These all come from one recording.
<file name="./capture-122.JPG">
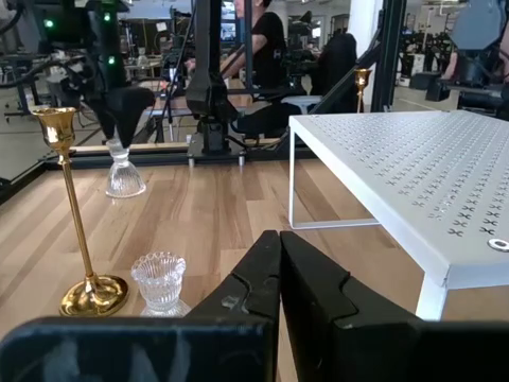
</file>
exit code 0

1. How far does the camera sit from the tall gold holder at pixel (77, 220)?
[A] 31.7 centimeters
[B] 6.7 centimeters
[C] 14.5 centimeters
[A] 31.7 centimeters
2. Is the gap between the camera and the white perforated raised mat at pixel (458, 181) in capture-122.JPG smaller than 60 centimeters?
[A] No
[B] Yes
[B] Yes
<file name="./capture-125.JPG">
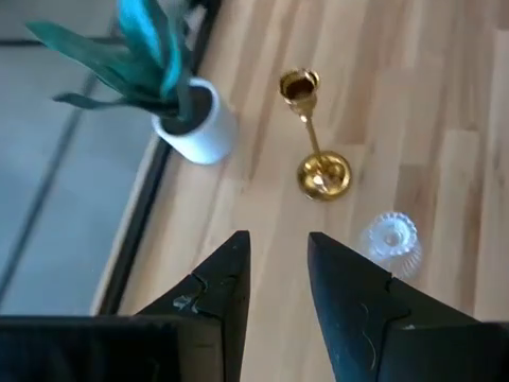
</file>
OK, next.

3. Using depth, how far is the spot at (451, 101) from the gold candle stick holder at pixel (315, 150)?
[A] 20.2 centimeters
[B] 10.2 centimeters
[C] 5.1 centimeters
[A] 20.2 centimeters
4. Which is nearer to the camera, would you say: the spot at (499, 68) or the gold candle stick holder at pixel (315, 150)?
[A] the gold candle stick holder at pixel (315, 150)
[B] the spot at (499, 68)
[A] the gold candle stick holder at pixel (315, 150)
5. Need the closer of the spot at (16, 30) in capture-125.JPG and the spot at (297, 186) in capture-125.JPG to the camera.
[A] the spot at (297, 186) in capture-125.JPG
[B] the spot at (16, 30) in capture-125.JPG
[A] the spot at (297, 186) in capture-125.JPG
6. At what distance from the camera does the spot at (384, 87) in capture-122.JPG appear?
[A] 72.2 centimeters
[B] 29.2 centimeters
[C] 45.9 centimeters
[A] 72.2 centimeters
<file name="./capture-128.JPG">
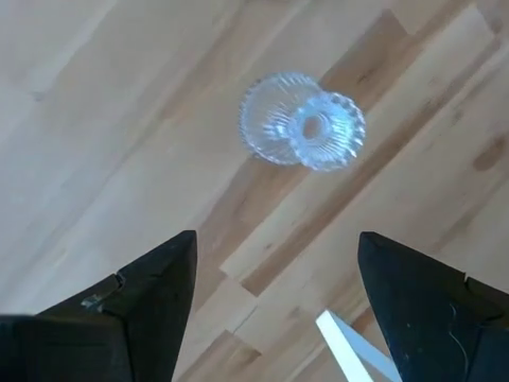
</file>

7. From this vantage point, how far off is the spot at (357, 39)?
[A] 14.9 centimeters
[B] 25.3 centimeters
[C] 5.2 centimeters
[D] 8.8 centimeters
[B] 25.3 centimeters
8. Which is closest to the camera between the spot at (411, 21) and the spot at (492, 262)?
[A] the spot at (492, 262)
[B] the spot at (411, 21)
[B] the spot at (411, 21)
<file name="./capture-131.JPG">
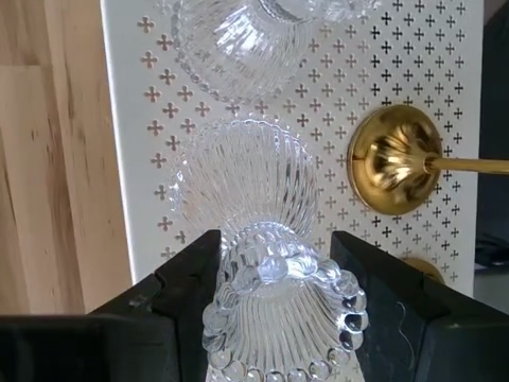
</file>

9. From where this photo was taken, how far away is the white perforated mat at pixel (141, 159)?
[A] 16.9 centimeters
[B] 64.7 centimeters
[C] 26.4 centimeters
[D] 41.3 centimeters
[A] 16.9 centimeters
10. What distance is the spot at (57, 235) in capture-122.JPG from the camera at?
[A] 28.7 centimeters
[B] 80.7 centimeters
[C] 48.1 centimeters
[C] 48.1 centimeters
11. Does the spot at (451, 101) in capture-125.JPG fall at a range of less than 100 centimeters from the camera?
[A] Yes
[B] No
[A] Yes
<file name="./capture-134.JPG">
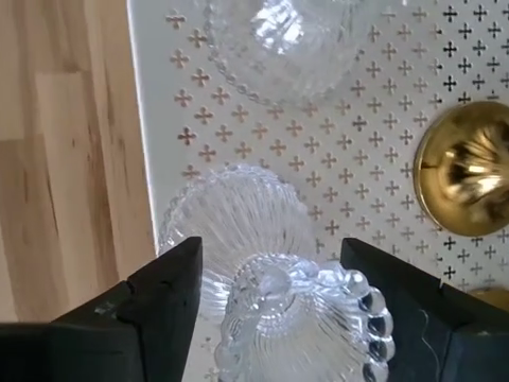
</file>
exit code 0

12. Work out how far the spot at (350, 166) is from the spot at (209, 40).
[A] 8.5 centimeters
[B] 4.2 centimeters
[A] 8.5 centimeters
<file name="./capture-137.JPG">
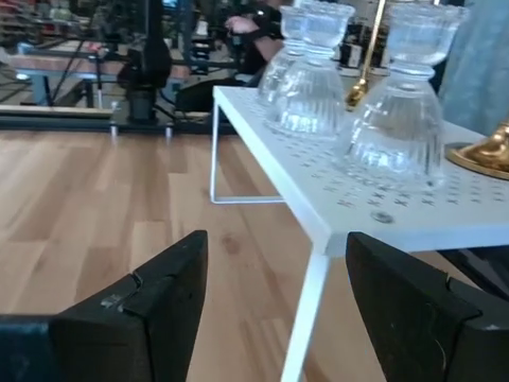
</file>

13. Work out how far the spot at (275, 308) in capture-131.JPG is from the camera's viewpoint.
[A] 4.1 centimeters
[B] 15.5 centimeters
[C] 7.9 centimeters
[C] 7.9 centimeters
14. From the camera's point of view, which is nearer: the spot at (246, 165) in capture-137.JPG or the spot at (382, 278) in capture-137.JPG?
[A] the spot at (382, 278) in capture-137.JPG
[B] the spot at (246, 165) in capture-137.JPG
[A] the spot at (382, 278) in capture-137.JPG
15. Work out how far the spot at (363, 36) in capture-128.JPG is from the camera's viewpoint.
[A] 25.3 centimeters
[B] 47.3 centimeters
[A] 25.3 centimeters
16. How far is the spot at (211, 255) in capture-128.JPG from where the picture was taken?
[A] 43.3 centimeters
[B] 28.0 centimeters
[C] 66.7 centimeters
[B] 28.0 centimeters
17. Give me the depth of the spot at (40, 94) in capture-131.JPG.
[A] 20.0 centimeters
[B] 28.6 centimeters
[B] 28.6 centimeters
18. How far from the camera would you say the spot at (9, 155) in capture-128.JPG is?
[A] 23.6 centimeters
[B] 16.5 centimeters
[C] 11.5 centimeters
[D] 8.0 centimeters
[A] 23.6 centimeters
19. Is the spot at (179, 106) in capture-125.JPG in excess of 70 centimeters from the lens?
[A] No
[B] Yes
[A] No
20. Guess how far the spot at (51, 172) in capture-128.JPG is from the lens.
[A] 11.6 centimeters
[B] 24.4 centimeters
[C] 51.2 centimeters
[B] 24.4 centimeters
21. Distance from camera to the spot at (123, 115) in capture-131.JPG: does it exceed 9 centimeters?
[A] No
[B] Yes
[B] Yes
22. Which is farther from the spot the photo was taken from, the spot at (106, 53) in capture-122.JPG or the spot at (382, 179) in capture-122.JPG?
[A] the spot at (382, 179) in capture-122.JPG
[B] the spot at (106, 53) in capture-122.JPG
[B] the spot at (106, 53) in capture-122.JPG
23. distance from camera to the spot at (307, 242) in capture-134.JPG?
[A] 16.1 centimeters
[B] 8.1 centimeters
[A] 16.1 centimeters
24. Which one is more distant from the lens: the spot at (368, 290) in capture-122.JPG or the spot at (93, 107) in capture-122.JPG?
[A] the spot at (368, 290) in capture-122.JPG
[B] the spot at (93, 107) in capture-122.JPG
[B] the spot at (93, 107) in capture-122.JPG
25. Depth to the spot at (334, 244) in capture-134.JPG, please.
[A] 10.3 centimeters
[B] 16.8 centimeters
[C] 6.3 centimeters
[B] 16.8 centimeters
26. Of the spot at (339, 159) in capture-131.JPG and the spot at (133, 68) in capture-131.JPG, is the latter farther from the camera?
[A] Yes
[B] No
[B] No
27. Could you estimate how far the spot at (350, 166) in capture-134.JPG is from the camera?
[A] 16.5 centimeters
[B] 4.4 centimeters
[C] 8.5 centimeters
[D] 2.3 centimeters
[A] 16.5 centimeters
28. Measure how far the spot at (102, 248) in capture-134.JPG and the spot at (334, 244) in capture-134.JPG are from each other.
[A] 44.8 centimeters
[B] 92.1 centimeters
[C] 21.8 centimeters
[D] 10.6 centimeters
[C] 21.8 centimeters
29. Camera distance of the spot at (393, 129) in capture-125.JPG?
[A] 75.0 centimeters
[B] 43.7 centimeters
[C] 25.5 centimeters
[B] 43.7 centimeters
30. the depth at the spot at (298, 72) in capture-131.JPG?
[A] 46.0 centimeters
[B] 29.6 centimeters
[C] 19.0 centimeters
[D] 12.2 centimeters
[C] 19.0 centimeters
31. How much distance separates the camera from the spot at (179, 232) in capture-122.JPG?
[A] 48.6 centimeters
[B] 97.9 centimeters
[A] 48.6 centimeters
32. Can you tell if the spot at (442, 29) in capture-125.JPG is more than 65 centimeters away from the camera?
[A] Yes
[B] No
[B] No
